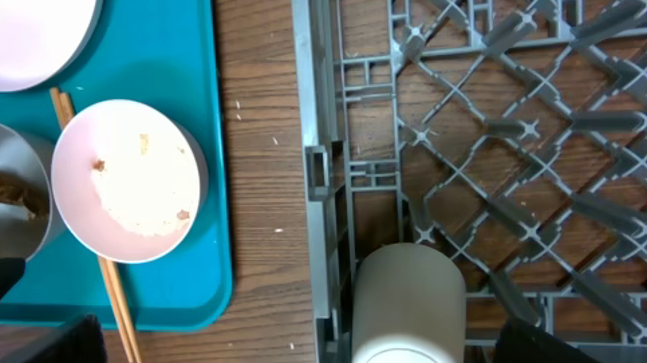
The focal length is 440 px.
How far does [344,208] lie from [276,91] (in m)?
0.102

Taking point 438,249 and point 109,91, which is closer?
point 438,249

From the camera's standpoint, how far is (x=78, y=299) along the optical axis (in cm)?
38.1

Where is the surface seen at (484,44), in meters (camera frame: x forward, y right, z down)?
(0.286, 0.103, -0.088)

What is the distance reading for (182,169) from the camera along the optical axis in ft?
1.099

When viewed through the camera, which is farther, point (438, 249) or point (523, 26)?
point (438, 249)

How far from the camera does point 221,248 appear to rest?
348 mm

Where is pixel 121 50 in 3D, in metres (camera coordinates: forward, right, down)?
(0.340, -0.163, -0.106)

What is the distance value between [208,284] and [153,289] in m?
0.052

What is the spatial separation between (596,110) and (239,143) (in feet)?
0.819

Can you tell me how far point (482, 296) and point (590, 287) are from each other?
6.6 cm

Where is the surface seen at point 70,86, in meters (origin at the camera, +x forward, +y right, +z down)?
(0.351, -0.213, -0.080)

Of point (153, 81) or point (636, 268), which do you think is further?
point (153, 81)

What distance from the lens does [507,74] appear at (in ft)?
0.984

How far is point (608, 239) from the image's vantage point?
0.996 feet

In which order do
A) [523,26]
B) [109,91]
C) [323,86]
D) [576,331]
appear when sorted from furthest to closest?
[109,91]
[576,331]
[323,86]
[523,26]

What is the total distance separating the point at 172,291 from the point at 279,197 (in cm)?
12.7

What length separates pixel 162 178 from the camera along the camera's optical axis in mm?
338

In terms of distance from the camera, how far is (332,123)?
0.882 ft

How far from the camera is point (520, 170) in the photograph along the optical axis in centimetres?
30.6

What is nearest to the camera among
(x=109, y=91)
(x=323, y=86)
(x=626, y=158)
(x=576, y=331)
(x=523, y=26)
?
(x=523, y=26)

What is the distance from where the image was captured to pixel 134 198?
34.3cm

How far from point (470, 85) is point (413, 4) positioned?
67 mm
